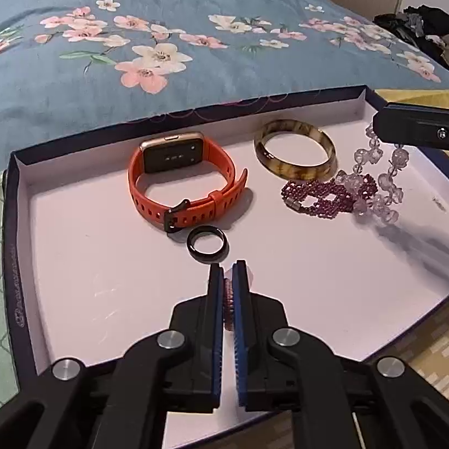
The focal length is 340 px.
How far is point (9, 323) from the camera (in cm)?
11.3
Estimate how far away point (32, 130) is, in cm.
34.9
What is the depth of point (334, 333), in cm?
15.6
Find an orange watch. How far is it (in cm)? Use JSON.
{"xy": [177, 150], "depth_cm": 21.7}
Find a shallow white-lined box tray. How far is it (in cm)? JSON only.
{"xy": [95, 278], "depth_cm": 16.6}
